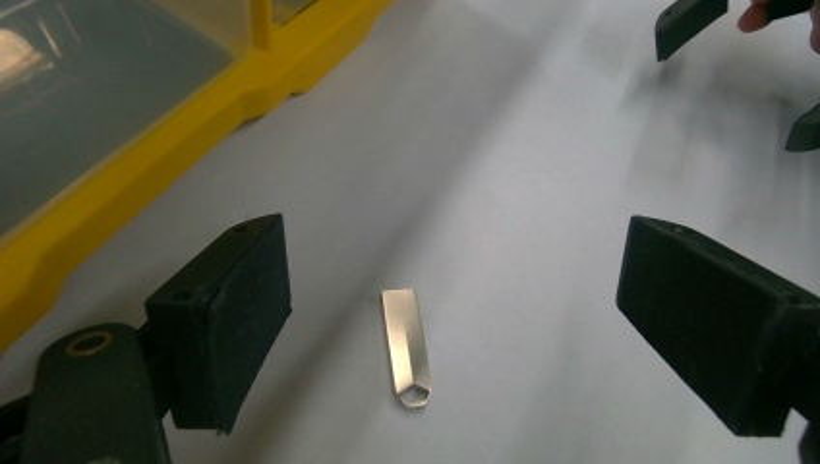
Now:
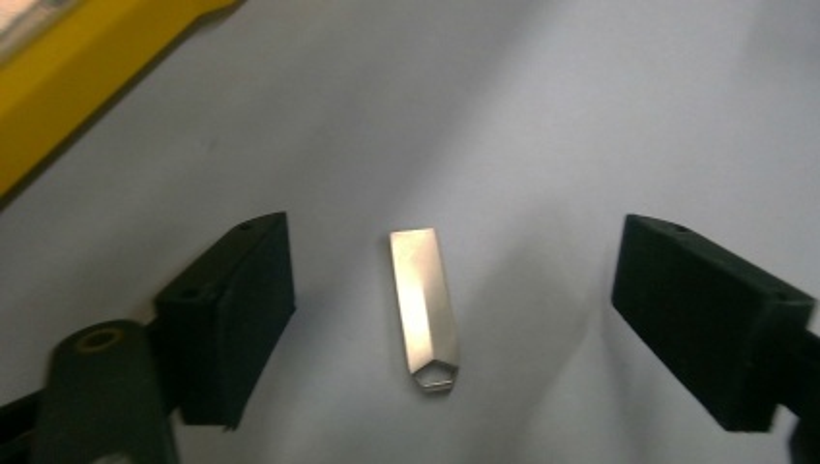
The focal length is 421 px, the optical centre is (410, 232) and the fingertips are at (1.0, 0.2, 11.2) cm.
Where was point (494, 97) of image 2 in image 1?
[458, 192]
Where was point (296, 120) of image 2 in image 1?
[310, 202]
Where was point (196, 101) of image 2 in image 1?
[235, 183]
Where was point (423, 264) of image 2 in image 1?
[406, 314]
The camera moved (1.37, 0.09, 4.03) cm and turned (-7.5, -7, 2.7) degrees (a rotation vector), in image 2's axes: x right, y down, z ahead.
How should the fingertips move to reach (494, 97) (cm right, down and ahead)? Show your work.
In image 1: (458, 192)
Lens distortion: small
Without the rotation = (458, 192) rotated by (7.5, 7, -2.7) degrees = (509, 130)
Shift in y = 130 − 97 = 33 px
Pixels from centre = 130 − 232 = -102 px
Depth = (focal length × move down − pixels from centre × move ahead) / shift = (421 × 0.09 − (-102) × 4.03) / 33 = (37.89 − (-411.06)) / 33 = 448.95 / 33 = 13.6 cm
Right of the camera = (x − centre x) × depth / focal length = (494 − 410) × 13.6 / 421 = 2.7 cm
Down from the camera = (y − centre y) × depth / focal length = (97 − 232) × 13.6 / 421 = -4.4 cm
Offset = (right, down, depth) − fingertips = (2.7, -4.4, 13.6) − (1.0, 0.2, 11.2) = (1.7, -4.6, 2.4) cm
Between the fingers? no
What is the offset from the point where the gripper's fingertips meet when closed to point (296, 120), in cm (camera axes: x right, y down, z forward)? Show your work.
In image 1: (310, 202)
Lens distortion: small
Without the rotation = (310, 202) rotated by (7.5, 7, -2.7) degrees = (359, 151)
Shift in x = 359 − 296 = 63 px
Pixels from centre = 359 − 410 = -51 px
Depth = (focal length × move right − pixels from centre × move ahead) / shift = (421 × 1.37 − (-51) × 4.03) / 63 = (576.77 − (-205.53)) / 63 = 782.3 / 63 = 12.4 cm
Right of the camera = (x − centre x) × depth / focal length = (296 − 410) × 12.4 / 421 = -3.4 cm
Down from the camera = (y − centre y) × depth / focal length = (120 − 232) × 12.4 / 421 = -3.3 cm
Offset = (right, down, depth) − fingertips = (-3.4, -3.3, 12.4) − (1.0, 0.2, 11.2) = (-4.4, -3.5, 1.2) cm
Between the fingers? no
